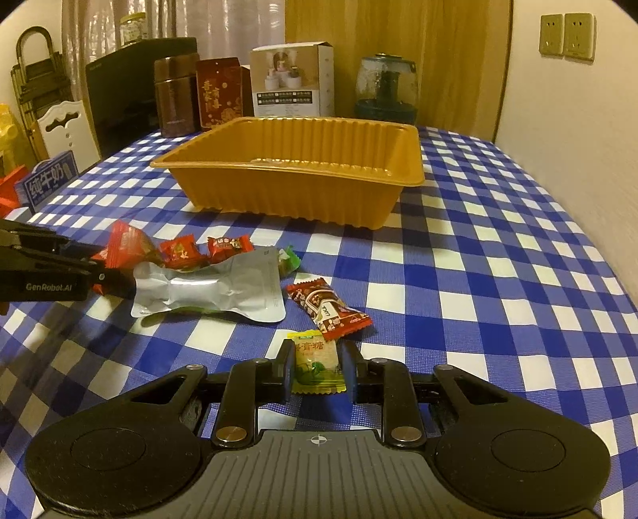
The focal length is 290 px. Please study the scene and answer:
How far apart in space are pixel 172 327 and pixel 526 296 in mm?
278

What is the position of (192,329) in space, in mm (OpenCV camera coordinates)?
(-84, 36, 187)

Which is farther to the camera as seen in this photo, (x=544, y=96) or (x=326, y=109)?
(x=326, y=109)

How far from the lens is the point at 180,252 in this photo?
0.230m

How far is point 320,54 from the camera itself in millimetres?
431

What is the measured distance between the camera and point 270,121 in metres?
0.399

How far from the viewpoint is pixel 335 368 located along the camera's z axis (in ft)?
0.420

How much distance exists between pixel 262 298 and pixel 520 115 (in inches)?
24.58

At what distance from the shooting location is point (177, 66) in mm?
470

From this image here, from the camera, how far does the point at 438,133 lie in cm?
57.6

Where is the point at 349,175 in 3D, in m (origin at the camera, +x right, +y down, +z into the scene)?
(0.024, -0.077, 0.220)

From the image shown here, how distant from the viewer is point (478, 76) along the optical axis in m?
0.494

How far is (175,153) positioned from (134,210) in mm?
96

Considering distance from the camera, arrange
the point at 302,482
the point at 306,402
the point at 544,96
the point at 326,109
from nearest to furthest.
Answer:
1. the point at 302,482
2. the point at 306,402
3. the point at 544,96
4. the point at 326,109

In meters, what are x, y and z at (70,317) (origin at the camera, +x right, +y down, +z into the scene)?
(-0.207, 0.035, 0.185)

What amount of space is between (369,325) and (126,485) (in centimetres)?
17.0

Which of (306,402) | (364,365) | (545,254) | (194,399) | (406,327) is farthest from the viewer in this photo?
(545,254)

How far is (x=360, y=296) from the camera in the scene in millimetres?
211

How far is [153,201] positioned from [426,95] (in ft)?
1.956

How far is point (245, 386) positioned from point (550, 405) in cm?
18.4

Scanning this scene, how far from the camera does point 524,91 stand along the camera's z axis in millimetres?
411

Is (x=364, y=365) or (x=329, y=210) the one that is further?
(x=329, y=210)
